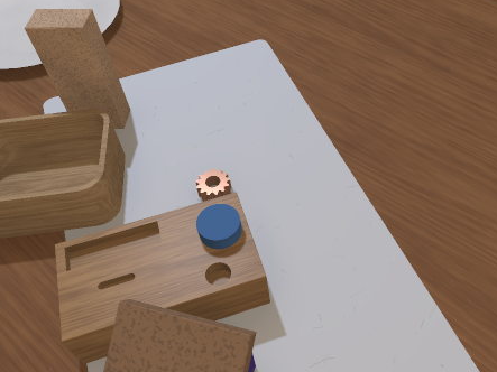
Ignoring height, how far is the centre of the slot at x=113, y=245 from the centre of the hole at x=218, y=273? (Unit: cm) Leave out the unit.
10.1
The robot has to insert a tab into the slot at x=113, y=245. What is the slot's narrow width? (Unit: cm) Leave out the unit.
2.5
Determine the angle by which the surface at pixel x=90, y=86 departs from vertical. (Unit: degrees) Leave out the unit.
0
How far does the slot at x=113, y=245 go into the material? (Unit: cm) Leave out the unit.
1.1
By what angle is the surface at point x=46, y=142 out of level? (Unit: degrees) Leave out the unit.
90
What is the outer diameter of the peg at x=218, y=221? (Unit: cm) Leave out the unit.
3.9
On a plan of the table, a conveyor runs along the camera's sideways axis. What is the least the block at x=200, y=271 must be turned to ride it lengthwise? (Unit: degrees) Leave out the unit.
16
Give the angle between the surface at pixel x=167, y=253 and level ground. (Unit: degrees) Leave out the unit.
0
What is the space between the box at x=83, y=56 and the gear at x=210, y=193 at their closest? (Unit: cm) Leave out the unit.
13.5
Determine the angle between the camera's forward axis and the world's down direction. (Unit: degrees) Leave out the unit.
39
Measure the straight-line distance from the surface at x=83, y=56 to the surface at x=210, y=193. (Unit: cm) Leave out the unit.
19.4
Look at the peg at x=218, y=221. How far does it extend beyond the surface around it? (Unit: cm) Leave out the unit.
1.5
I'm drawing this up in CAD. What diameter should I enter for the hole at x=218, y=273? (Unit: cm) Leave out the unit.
2.2
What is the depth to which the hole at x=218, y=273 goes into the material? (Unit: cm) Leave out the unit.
1.3
